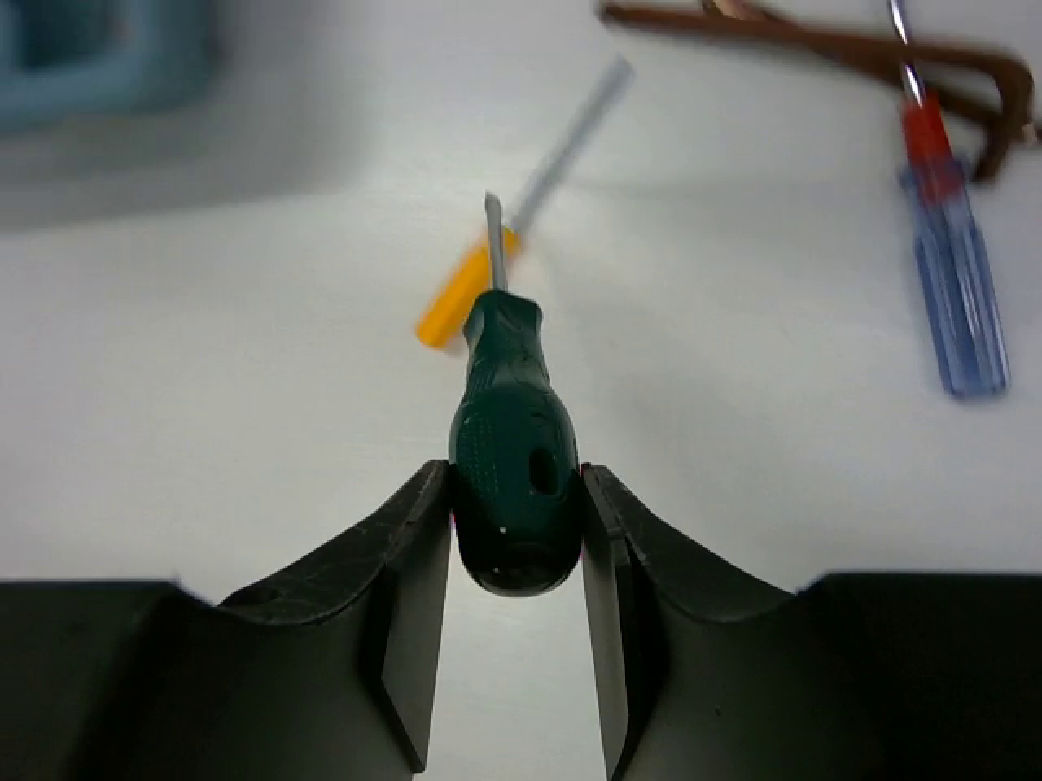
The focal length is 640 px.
In this photo, of the blue screwdriver located at [950, 243] and the yellow screwdriver located at [443, 321], the more distant one is the yellow screwdriver.
The longest visible dimension of the blue screwdriver located at [950, 243] is 146mm.
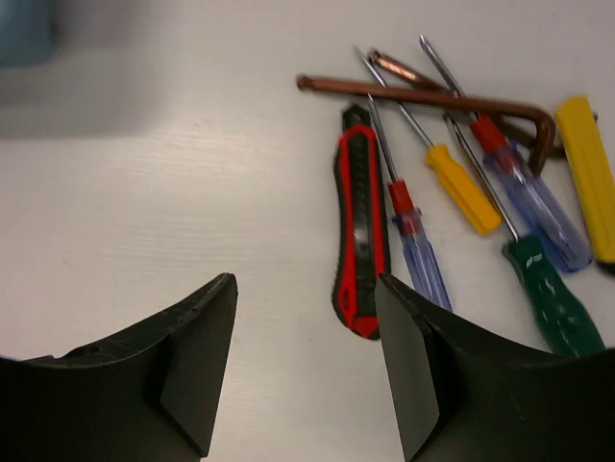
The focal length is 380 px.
The longest visible dimension of the long yellow handle located at [455, 180] is 67mm.
